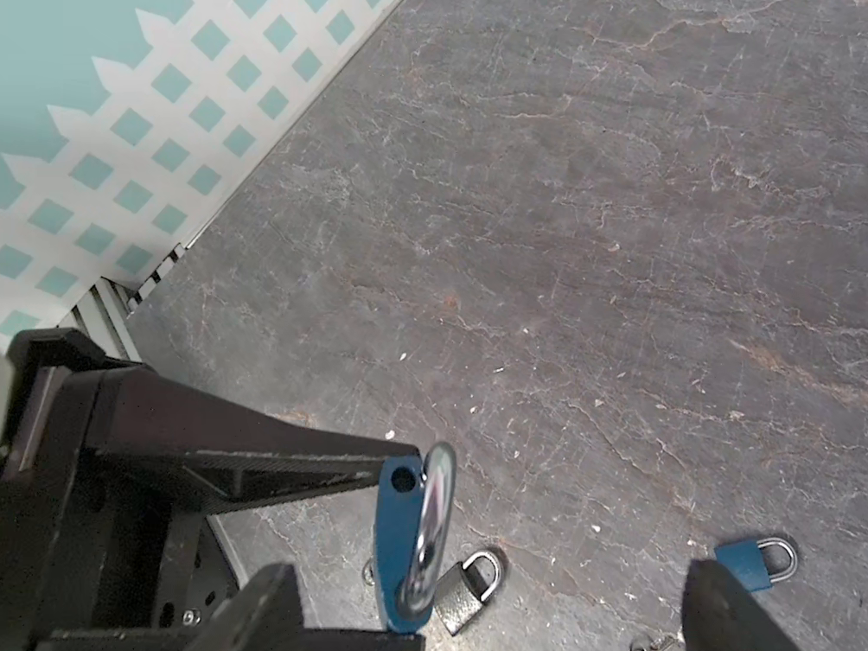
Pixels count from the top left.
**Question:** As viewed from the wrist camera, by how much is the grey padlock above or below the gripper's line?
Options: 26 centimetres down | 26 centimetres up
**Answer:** 26 centimetres down

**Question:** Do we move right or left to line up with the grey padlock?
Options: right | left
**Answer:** left

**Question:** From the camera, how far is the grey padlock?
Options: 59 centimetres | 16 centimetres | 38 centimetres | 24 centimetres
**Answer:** 38 centimetres

